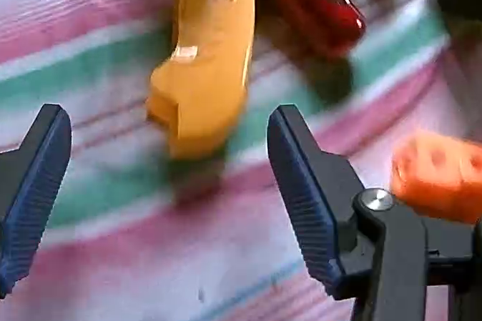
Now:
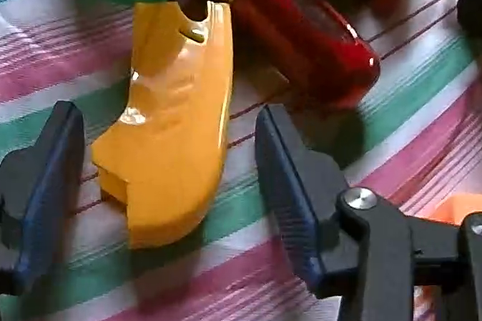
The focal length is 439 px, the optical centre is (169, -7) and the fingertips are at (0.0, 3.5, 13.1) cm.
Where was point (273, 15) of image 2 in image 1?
out of view
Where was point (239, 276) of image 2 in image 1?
[258, 182]
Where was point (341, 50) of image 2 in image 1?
[337, 14]
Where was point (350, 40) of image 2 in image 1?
[345, 6]
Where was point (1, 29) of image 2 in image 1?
out of view
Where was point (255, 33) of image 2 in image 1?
out of view
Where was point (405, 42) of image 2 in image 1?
[391, 9]
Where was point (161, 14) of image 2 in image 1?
out of view
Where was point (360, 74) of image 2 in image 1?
[351, 33]
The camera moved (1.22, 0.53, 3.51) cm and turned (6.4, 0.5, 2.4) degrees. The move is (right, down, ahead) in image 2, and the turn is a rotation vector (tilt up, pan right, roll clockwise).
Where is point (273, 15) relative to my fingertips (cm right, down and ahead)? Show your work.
Match in image 1: out of view, so can't triangulate
Estimated depth ≈ 12.4 cm
Right of the camera = (x − centre x) × depth ÷ focal length = (273 − 169) × 12.4 ÷ 439 = 2.9 cm
Down from the camera = (y − centre y) × depth ÷ focal length = (15 − (-7)) × 12.4 ÷ 439 = 0.6 cm
From the fingertips = (right, down, depth) − fingertips = (2.9, 0.6, 12.4) − (0.0, 3.5, 13.1) = (2.9, -2.9, -0.7) cm
If I closed now, would that point be between the fingertips? no
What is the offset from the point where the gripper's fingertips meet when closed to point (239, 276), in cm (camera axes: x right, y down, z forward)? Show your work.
Match in image 1: (258, 182)
Lens distortion: too large to triangulate
Estimated depth ≈ 9.6 cm
Right of the camera ≈ 1.8 cm
Down from the camera ≈ 7.3 cm
From the fingertips = (right, down, depth) − fingertips = (1.8, 7.3, 9.6) − (0.0, 3.5, 13.1) = (1.8, 3.8, -3.5) cm
If I closed now, would that point be between the fingertips? no
